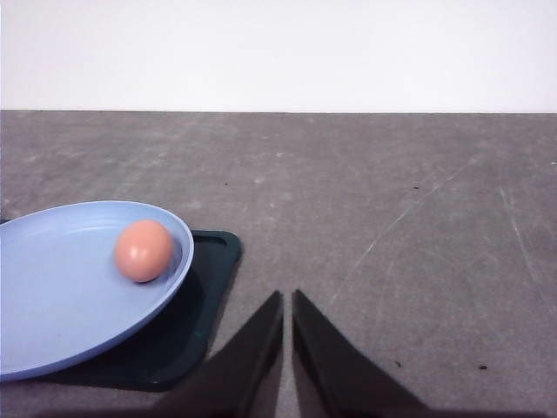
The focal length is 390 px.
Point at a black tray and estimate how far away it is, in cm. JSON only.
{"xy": [159, 354], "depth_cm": 25.9}
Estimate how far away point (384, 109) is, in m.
0.691
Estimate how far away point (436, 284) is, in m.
0.317
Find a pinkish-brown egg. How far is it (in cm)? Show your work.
Pixel: (144, 244)
Edges: (143, 219), (143, 281)
Size in pixels = 281 − 219 = 62 px
Actual size ≈ 5.0 cm
Depth = focal length × actual size ÷ size in pixels = 390 × 5.0 ÷ 62 = 31.5 cm
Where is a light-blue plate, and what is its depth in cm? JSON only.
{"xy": [70, 306], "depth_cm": 29.3}
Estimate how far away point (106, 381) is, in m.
0.242
